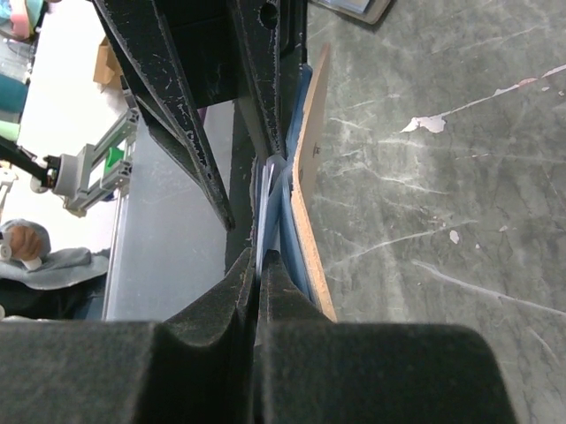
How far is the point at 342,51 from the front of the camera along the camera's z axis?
353 millimetres

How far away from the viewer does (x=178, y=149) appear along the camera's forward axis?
0.190m

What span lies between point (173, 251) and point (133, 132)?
15.38 inches

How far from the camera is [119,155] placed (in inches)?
33.48

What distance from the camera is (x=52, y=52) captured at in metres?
2.452

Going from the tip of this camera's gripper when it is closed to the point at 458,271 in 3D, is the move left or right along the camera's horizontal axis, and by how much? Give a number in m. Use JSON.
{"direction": "right", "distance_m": 0.115}

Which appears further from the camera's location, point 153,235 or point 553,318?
point 153,235

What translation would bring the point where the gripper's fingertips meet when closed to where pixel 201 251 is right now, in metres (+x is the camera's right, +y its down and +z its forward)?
(-0.095, 0.031, 0.332)

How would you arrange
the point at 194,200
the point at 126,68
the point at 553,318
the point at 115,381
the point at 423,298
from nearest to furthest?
the point at 115,381, the point at 126,68, the point at 553,318, the point at 423,298, the point at 194,200

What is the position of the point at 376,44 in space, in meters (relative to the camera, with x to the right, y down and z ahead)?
(0.078, -0.141, 0.321)

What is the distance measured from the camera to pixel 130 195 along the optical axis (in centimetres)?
74.8

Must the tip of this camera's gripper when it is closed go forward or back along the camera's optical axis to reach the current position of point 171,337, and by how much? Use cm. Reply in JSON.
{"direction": "back", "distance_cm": 11.1}

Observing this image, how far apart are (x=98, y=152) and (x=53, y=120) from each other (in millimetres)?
1773

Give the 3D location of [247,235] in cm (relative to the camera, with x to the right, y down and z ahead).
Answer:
(-3.8, 2.5, 40.4)

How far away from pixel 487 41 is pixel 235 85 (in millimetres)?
169

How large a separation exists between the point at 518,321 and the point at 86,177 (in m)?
1.000

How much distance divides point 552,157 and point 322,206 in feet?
0.561

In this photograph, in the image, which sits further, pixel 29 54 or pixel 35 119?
pixel 29 54

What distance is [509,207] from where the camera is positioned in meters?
0.218

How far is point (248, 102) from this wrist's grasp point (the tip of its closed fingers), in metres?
0.071

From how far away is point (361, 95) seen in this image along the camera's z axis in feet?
1.062

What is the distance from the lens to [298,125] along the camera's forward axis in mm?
159

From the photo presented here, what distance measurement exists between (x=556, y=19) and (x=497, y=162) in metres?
0.085

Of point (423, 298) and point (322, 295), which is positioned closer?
point (322, 295)

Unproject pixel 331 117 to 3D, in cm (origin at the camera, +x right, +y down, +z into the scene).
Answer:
(4.3, -8.6, 34.7)

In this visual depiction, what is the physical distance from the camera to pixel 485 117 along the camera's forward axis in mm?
239

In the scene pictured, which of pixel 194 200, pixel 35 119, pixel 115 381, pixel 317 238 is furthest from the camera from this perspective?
pixel 35 119
